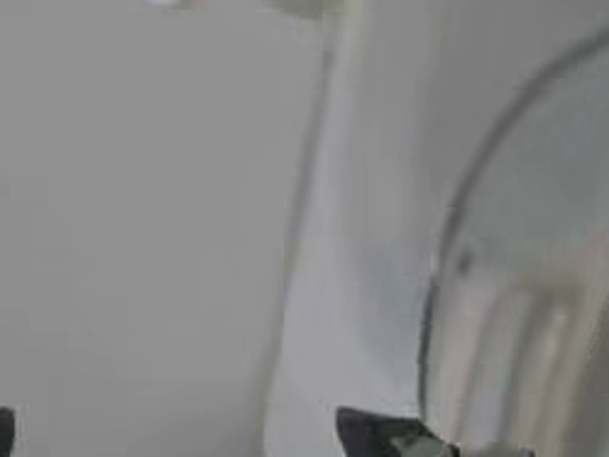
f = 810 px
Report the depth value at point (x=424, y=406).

0.48 m

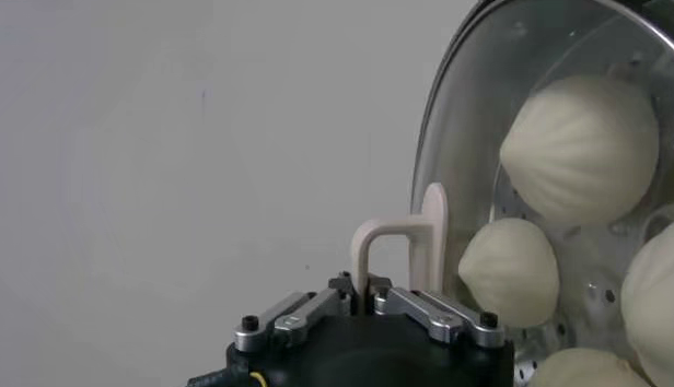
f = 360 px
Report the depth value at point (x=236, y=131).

0.47 m

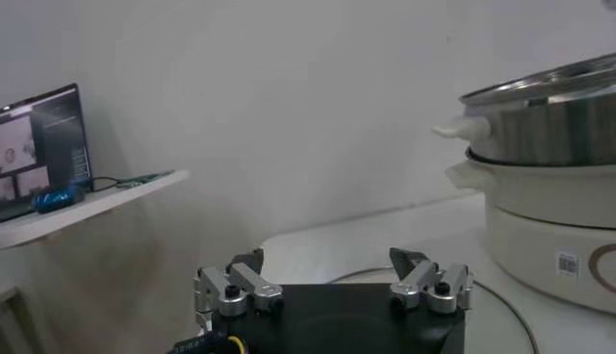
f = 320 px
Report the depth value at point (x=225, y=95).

0.72 m

